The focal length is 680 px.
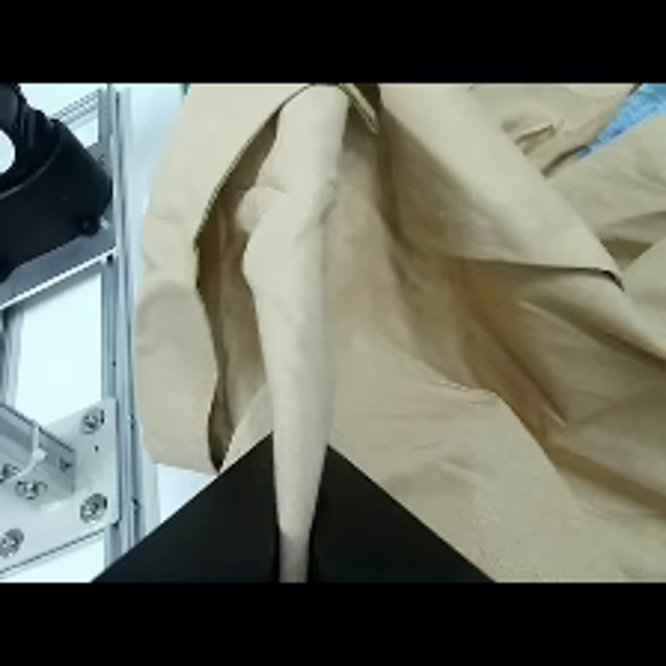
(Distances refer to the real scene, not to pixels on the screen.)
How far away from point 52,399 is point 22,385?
4.8cm

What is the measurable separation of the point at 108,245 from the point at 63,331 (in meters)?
0.092

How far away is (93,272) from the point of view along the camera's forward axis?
2.121 feet

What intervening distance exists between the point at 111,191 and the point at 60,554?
1.224 ft

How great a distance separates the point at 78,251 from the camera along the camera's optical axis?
652 millimetres

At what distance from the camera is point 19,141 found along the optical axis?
1.967 feet

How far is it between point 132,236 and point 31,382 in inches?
6.51

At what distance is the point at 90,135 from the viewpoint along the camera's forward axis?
0.802 metres

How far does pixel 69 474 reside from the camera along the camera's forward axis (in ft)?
1.684

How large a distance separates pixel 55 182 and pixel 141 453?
0.932 feet

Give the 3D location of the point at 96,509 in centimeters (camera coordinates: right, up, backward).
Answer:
(-13.9, -10.1, -49.0)

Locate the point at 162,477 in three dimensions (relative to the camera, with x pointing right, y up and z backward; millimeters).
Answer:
(-90, -76, -480)

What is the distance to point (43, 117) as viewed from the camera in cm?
62.2

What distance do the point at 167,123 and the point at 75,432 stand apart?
1.244 ft

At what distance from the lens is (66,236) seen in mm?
658

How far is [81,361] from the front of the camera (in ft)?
1.927

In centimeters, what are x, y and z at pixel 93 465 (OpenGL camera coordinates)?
(-14.8, -7.2, -51.4)

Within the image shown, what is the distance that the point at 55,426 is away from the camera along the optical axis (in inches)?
21.53
